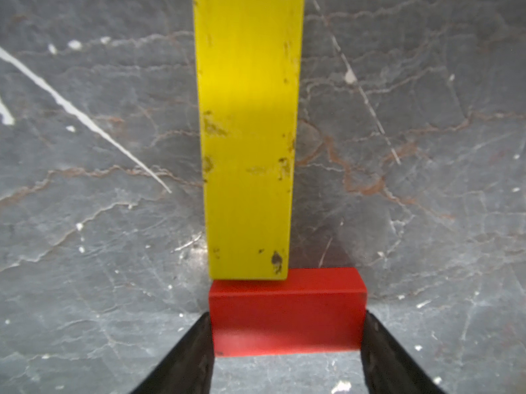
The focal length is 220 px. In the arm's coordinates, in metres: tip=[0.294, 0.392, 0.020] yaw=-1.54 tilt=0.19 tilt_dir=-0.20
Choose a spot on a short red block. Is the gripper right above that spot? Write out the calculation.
Short red block: pixel (287, 313)
Spot straight below the gripper: (294, 322)
Offset right in the image ≈ -0.004 m
Offset up in the image ≈ 0.014 m
Image right, in the arm's axes = (cos(yaw), sin(yaw)) = (cos(-1.54), sin(-1.54)) = (0.031, -1.000)
Image up, in the arm's axes = (-sin(yaw), cos(yaw)) = (1.000, 0.031)
Move = offset right × image right + offset up × image up = -0.004 × (0.031, -1.000) + 0.014 × (1.000, 0.031) = (0.014, 0.004) m
Target = tip + move = (0.294, 0.392) + (0.014, 0.004) = (0.308, 0.396) m
Distance to move = √(0.014² + 0.004²) = 0.015 m
Lined up (within 0.02 m)? 0.015 < 0.02, so yes
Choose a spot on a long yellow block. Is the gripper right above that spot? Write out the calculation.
Long yellow block: pixel (248, 134)
Spot straight below the gripper: (294, 322)
Offset right in the image ≈ -0.014 m
Offset up in the image ≈ 0.072 m
Image right, in the arm's axes = (cos(yaw), sin(yaw)) = (cos(-1.54), sin(-1.54)) = (0.031, -1.000)
Image up, in the arm's axes = (-sin(yaw), cos(yaw)) = (1.000, 0.031)
Move = offset right × image right + offset up × image up = -0.014 × (0.031, -1.000) + 0.072 × (1.000, 0.031) = (0.072, 0.016) m
Target = tip + move = (0.294, 0.392) + (0.072, 0.016) = (0.366, 0.408) m
Distance to move = √(0.072² + 0.016²) = 0.074 m
Lined up (within 0.02 m)? 0.074 ≥ 0.02, so no
